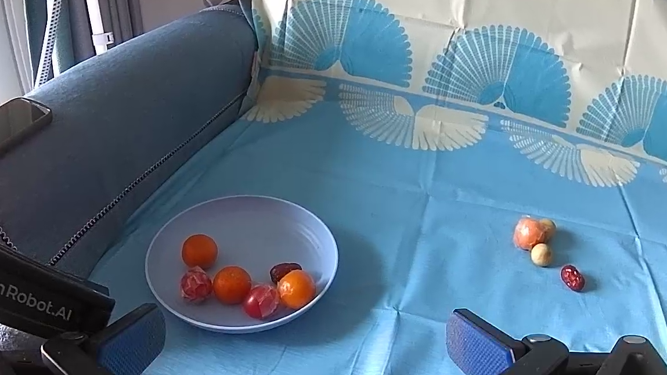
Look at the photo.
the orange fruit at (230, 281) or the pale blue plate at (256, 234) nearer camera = orange fruit
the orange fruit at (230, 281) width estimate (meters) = 0.037
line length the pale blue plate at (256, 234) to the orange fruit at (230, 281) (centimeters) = 9.4
